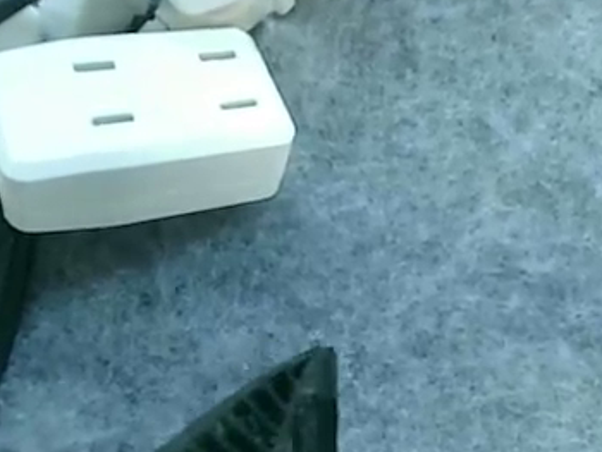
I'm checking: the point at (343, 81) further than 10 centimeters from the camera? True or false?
true
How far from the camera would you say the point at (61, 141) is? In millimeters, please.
132 millimeters
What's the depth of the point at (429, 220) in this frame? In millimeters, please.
160 millimeters
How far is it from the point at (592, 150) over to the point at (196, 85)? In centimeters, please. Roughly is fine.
8 centimeters
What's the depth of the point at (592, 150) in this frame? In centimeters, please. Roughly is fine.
16 centimeters
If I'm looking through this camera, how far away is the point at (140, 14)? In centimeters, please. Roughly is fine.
16 centimeters
